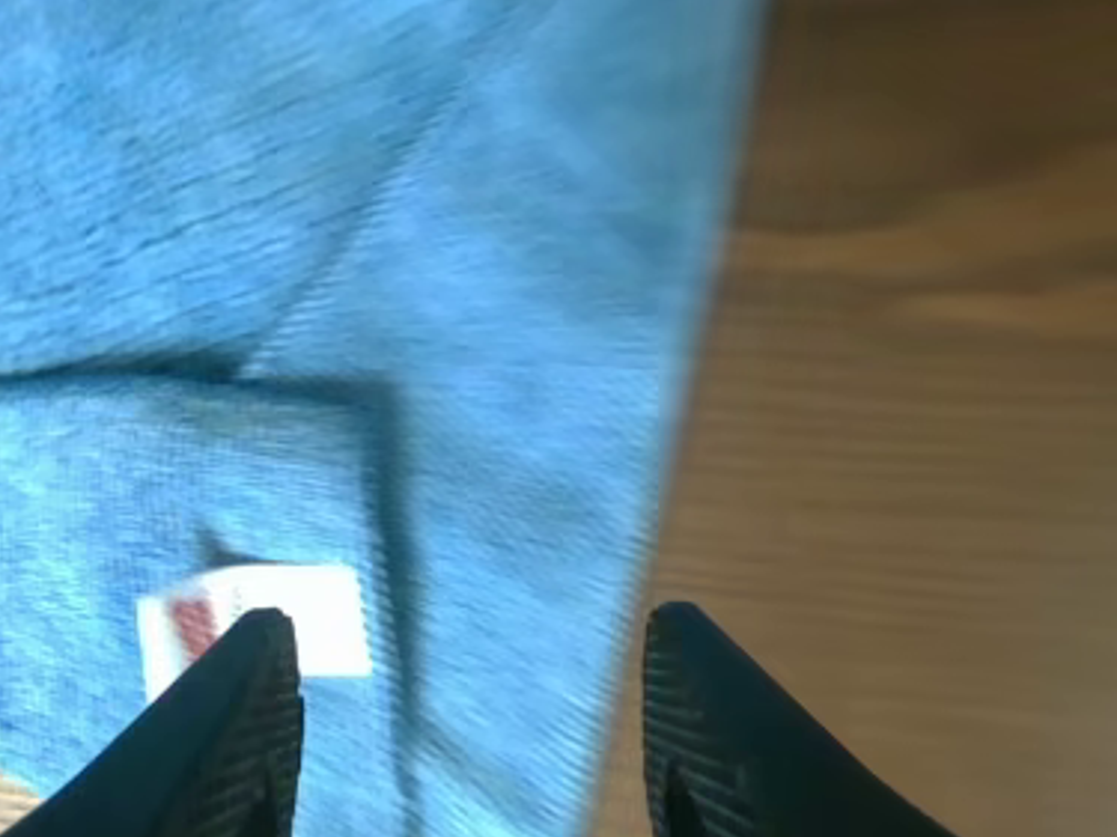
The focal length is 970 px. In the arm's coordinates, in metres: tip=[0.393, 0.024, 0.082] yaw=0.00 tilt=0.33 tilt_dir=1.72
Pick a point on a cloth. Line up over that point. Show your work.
Cloth: at (126, 144)
Spot straight below the gripper: (484, 462)
Gap right in the image: about -0.068 m
Gap up in the image: about 0.059 m
Image right, in the arm's axes = (cos(yaw), sin(yaw)) = (cos(0.00), sin(0.00)) = (1.000, 0.000)
Image up, in the arm's axes = (-sin(yaw), cos(yaw)) = (0.000, 1.000)
Move = gap right * image right + gap up * image up = -0.068 * (1.000, 0.000) + 0.059 * (0.000, 1.000) = (-0.068, 0.059) m
New position = tip + move = (0.393, 0.024) + (-0.068, 0.059) = (0.325, 0.083) m
Distance to move = sqrt((-0.068)^2 + 0.059^2) = 0.090 m
Lined up before moving (within 0.02 m)? 0.090 >= 0.02, so no
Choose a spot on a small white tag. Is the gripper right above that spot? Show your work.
Small white tag: at (186, 615)
Spot straight below the gripper: (484, 462)
Gap right in the image: about -0.060 m
Gap up in the image: about -0.033 m
Image right, in the arm's axes = (cos(yaw), sin(yaw)) = (cos(0.00), sin(0.00)) = (1.000, 0.000)
Image up, in the arm's axes = (-sin(yaw), cos(yaw)) = (0.000, 1.000)
Move = gap right * image right + gap up * image up = -0.060 * (1.000, 0.000) + (-0.033) * (0.000, 1.000) = (-0.060, -0.033) m
New position = tip + move = (0.393, 0.024) + (-0.060, -0.033) = (0.333, -0.009) m
Distance to move = sqrt((-0.060)^2 + (-0.033)^2) = 0.068 m
Lined up (within 0.02 m)? 0.068 >= 0.02, so no
